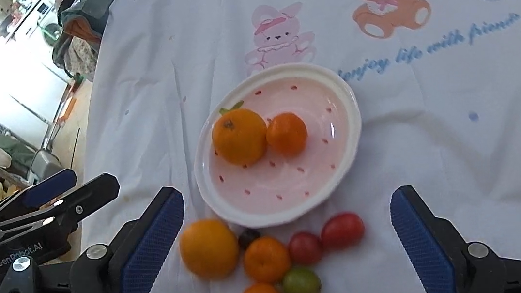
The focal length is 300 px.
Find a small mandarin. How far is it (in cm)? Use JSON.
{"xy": [286, 133], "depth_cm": 29.9}
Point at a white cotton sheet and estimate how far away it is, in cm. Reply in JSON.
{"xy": [516, 127], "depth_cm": 21.3}
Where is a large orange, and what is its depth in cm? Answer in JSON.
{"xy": [239, 135], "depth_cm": 30.9}
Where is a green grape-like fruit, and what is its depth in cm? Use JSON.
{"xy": [301, 282], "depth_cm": 22.0}
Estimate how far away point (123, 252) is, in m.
0.070
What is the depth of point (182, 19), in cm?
55.4
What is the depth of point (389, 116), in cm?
28.6
